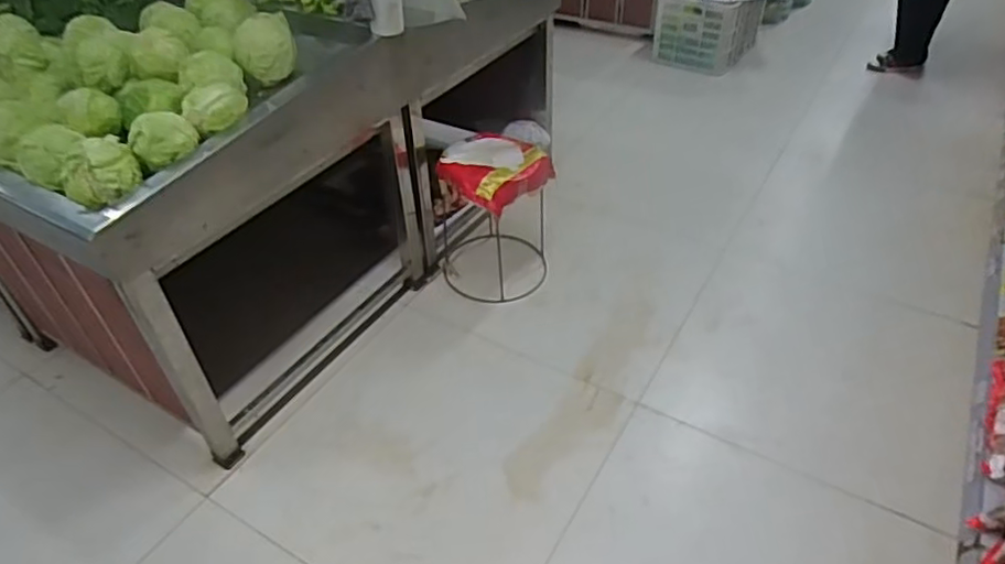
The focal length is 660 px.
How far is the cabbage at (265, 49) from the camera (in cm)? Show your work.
Edges: (265, 12), (265, 87)
True size ~ 17.9 cm
Size in pixels = 87 - 12 = 75 px
Distance from the camera = focal length * true size / size in pixels = 660 * 17.9 / 75 = 157.5 cm
